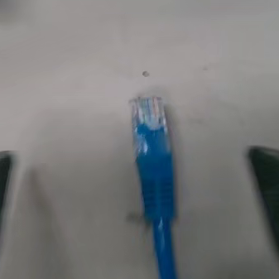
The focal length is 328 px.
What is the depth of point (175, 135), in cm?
12.0
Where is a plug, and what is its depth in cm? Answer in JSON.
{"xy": [151, 113], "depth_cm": 11.4}
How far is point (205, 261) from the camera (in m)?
0.100
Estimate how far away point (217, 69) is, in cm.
12.9
